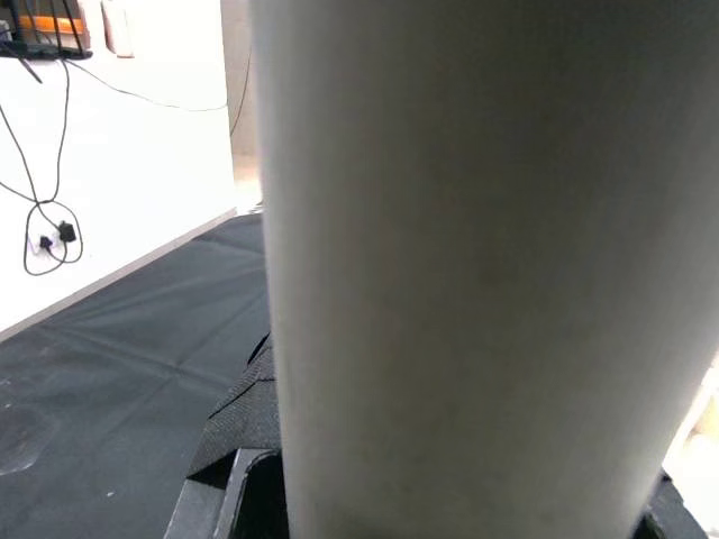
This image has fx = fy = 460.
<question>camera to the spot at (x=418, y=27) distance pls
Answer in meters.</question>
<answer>That's 0.035 meters.</answer>
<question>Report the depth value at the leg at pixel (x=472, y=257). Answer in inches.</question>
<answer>Estimated at 1.6 inches.</answer>
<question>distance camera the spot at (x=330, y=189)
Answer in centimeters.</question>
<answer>Somewhere near 4.3 centimeters.</answer>
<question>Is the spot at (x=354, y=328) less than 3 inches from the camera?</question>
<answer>yep</answer>
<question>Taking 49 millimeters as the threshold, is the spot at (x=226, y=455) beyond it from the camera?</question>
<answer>yep</answer>
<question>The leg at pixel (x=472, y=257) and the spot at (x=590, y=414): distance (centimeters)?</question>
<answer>Around 2.3 centimeters.</answer>
